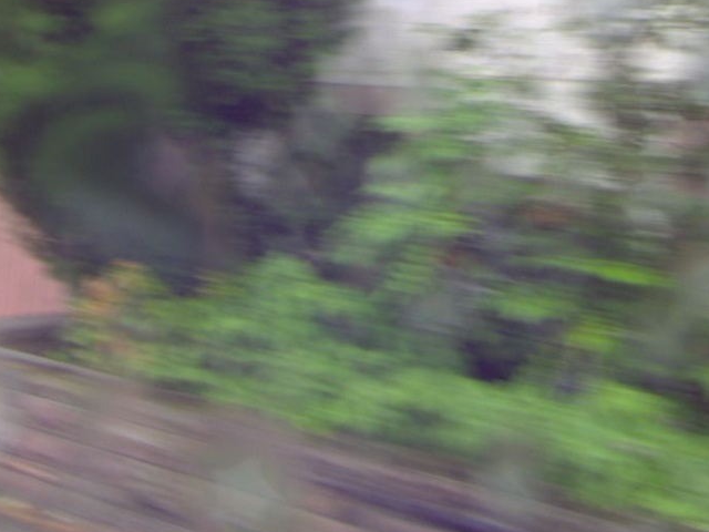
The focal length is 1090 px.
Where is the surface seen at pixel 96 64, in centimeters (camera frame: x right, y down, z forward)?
(-109, -82, 453)

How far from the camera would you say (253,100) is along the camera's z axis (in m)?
4.79

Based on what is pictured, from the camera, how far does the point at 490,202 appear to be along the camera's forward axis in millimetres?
4211

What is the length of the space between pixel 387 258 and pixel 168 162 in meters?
1.06

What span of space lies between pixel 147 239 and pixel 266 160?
4.94 ft

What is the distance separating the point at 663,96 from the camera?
4252 millimetres

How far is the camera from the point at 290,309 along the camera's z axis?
4170 millimetres

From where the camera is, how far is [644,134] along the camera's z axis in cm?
437

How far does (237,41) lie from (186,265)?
1.13m

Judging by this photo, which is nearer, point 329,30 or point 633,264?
point 633,264

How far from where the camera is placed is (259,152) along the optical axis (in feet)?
21.0

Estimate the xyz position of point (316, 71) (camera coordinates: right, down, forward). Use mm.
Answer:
(-162, -772, 4463)

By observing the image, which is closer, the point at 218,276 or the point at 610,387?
the point at 610,387

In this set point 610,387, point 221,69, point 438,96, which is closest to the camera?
point 610,387

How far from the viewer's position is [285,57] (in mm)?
4693

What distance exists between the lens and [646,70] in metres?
4.50

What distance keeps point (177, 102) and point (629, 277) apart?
2018 millimetres

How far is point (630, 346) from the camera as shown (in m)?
4.11

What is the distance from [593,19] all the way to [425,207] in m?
1.06

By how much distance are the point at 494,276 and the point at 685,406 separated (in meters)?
0.81

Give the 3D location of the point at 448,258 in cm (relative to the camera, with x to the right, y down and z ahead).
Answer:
(36, -3, 425)

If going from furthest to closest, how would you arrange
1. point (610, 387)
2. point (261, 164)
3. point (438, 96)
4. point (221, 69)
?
1. point (261, 164)
2. point (438, 96)
3. point (221, 69)
4. point (610, 387)

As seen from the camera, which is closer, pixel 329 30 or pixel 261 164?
pixel 329 30
